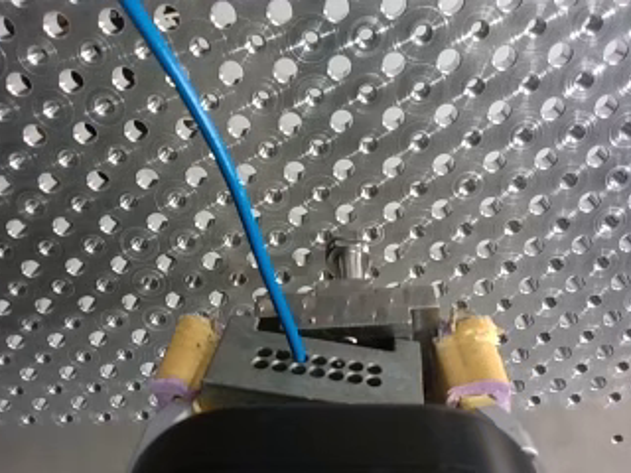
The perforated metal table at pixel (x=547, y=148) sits 241 mm from the camera.
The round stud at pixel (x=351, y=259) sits 258 mm from the camera.
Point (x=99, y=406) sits 318 mm from the camera.
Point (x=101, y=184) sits 257 mm from the camera.
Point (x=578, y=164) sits 244 mm from the camera.
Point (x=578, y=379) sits 299 mm from the camera.
